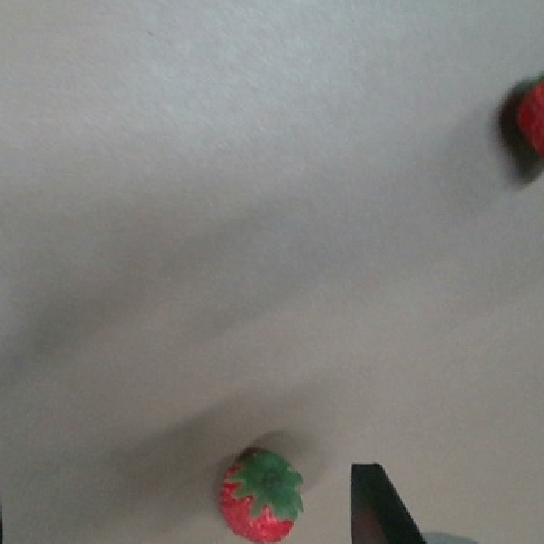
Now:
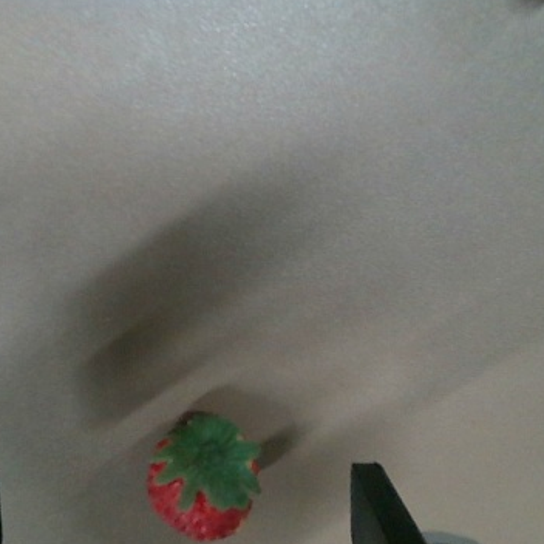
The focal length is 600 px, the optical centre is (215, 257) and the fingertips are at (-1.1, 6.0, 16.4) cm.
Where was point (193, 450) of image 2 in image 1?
[260, 475]
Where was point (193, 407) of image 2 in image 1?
[254, 443]
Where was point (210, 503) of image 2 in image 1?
[272, 515]
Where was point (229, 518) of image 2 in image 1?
[283, 527]
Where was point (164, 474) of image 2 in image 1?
[238, 491]
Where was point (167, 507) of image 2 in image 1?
[238, 515]
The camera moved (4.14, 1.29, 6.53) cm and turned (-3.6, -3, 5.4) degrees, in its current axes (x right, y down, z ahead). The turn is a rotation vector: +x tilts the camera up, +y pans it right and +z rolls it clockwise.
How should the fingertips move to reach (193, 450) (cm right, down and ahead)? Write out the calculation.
In image 1: (260, 475)
Lens distortion: small
With the camera's turn undone = (260, 475) rotated by (3.6, 3, -5.4) degrees = (309, 428)
Disparity in x = 309 - 193 = 116 px
Pixels from centre = 309 - 215 = 94 px
Depth = (focal length * move right - pixels from centre * move ahead) / disparity = (600 * 4.14 - 94 * 6.53) / 116 = (2484 - 613.82) / 116 = 1870.18 / 116 = 16.1 cm
Right of the camera = (x - centre x) * depth / focal length = (193 - 215) * 16.1 / 600 = -0.6 cm
Down from the camera = (y - centre y) * depth / focal length = (450 - 257) * 16.1 / 600 = 5.2 cm
From the fingertips = (right, down, depth) - fingertips = (-0.6, 5.2, 16.1) - (-1.1, 6.0, 16.4) = (0.5, -0.8, -0.3) cm
Between the fingers? yes
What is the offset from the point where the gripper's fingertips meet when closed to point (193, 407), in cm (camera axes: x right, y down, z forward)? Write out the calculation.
In image 1: (254, 443)
Lens distortion: small
With the camera's turn undone = (254, 443) rotated by (3.6, 3, -5.4) degrees = (300, 397)
Disparity in x = 300 - 193 = 107 px
Pixels from centre = 300 - 215 = 85 px
Depth = (focal length * move right - pixels from centre * move ahead) / disparity = (600 * 4.14 - 85 * 6.53) / 107 = (2484 - 555.05) / 107 = 1928.95 / 107 = 18.0 cm
Right of the camera = (x - centre x) * depth / focal length = (193 - 215) * 18.0 / 600 = -0.7 cm
Down from the camera = (y - centre y) * depth / focal length = (407 - 257) * 18.0 / 600 = 4.5 cm
From the fingertips = (right, down, depth) - fingertips = (-0.7, 4.5, 18.0) - (-1.1, 6.0, 16.4) = (0.4, -1.5, 1.6) cm
Between the fingers? no
